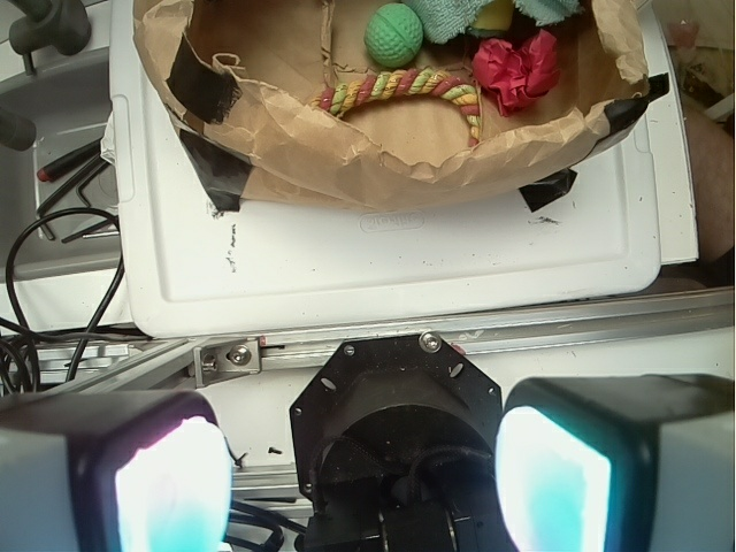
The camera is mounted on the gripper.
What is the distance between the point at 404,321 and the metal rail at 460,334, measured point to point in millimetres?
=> approx. 45 mm
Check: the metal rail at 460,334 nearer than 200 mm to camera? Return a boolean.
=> false
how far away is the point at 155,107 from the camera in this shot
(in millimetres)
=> approx. 292 mm
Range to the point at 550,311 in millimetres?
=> approx. 293 mm
